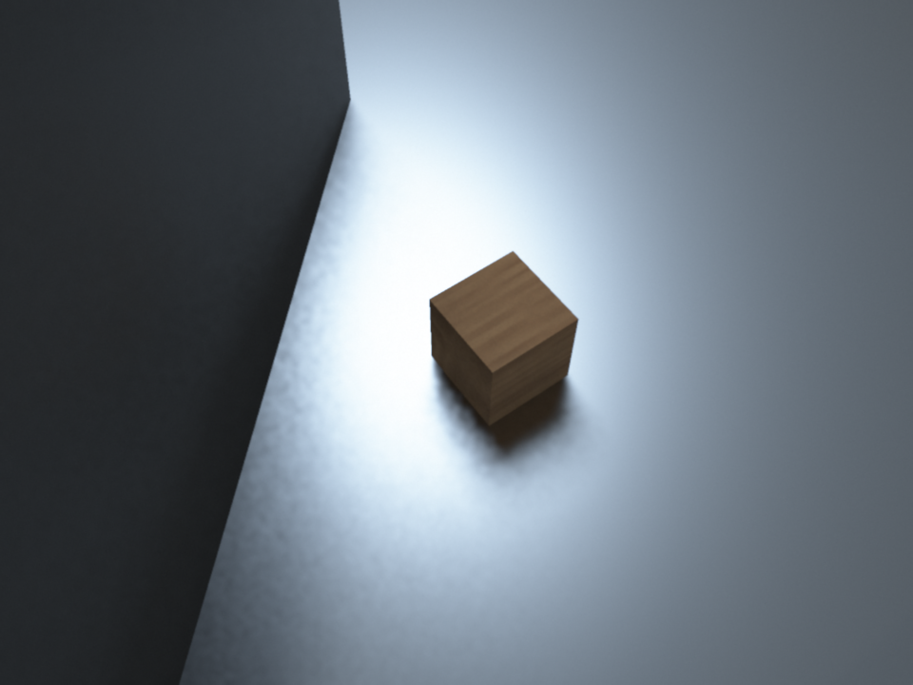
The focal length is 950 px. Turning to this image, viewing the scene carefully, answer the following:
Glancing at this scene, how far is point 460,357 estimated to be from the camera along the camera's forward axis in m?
0.250

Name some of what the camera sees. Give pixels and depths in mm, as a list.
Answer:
- block [501,336]: 242 mm

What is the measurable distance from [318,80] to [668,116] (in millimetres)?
121

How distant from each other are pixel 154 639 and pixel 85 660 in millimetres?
34

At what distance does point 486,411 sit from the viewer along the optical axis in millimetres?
255

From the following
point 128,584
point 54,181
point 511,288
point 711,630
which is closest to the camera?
point 54,181

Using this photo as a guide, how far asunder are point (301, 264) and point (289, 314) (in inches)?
0.72

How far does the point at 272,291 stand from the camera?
260 mm

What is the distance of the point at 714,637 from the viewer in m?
0.228

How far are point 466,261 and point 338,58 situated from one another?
0.257ft

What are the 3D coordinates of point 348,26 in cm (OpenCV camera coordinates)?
(-4.0, -11.6, 35.0)

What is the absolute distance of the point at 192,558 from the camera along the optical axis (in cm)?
22.0

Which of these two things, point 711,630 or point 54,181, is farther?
point 711,630

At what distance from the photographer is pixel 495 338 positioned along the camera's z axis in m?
0.241

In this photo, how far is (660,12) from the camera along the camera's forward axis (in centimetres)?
35.5

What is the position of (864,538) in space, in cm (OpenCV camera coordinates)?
(10.3, 5.0, 24.2)

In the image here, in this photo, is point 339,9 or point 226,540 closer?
point 226,540

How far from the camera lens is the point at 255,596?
23.3 cm
